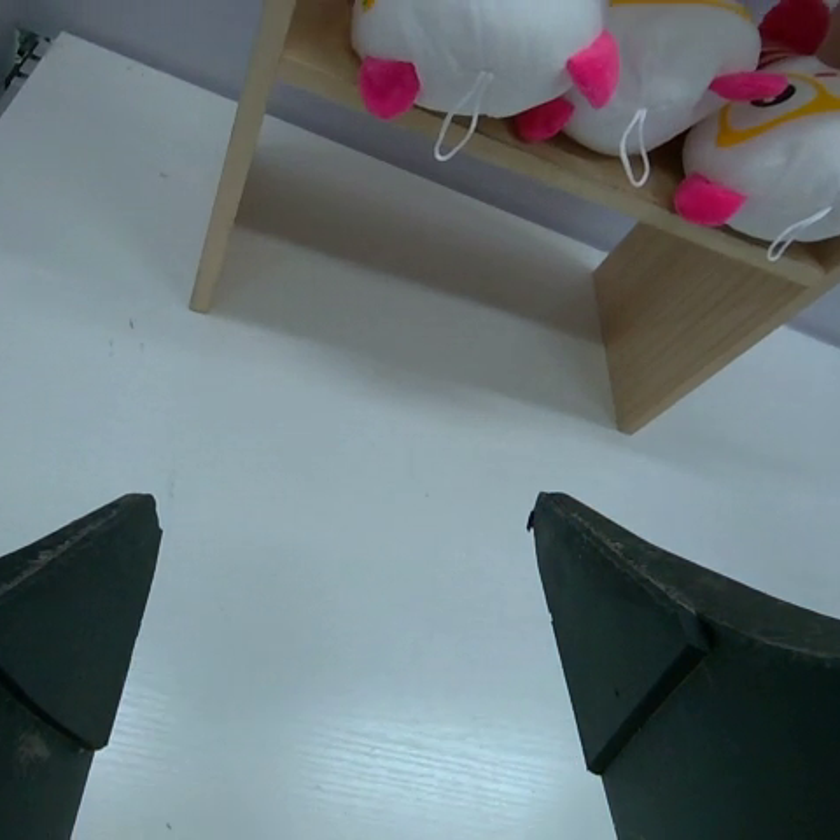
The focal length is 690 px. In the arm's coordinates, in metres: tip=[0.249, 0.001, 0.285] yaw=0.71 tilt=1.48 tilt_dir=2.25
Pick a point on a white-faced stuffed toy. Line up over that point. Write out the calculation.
White-faced stuffed toy: at (688, 51)
Spot straight below the gripper: (178, 729)
Gap right in the picture ~ 0.171 m
Gap up in the picture ~ 0.276 m
Picture right, in the arm's axes = (cos(yaw), sin(yaw)) = (cos(0.71), sin(0.71)) = (0.758, 0.652)
Picture up, in the arm's axes = (-sin(yaw), cos(yaw)) = (-0.652, 0.758)
Move = gap right * picture right + gap up * picture up = 0.171 * (0.758, 0.652) + 0.276 * (-0.652, 0.758) = (-0.050, 0.321) m
Target = tip + move = (0.249, 0.001) + (-0.050, 0.321) = (0.199, 0.322) m
Length of the move = sqrt((-0.050)**2 + 0.321**2) = 0.325 m
Lined up before the move (within 0.02 m)? 0.325 >= 0.02, so no
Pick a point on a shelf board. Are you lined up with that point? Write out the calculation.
Shelf board: at (319, 62)
Spot straight below the gripper: (178, 729)
Gap right in the picture ~ 0.000 m
Gap up in the picture ~ 0.279 m
Picture right, in the arm's axes = (cos(yaw), sin(yaw)) = (cos(0.71), sin(0.71)) = (0.758, 0.652)
Picture up, in the arm's axes = (-sin(yaw), cos(yaw)) = (-0.652, 0.758)
Move = gap right * picture right + gap up * picture up = 0.000 * (0.758, 0.652) + 0.279 * (-0.652, 0.758) = (-0.182, 0.211) m
Target = tip + move = (0.249, 0.001) + (-0.182, 0.211) = (0.067, 0.212) m
Length of the move = sqrt((-0.182)**2 + 0.211**2) = 0.279 m
Lined up (within 0.02 m)? 0.279 >= 0.02, so no
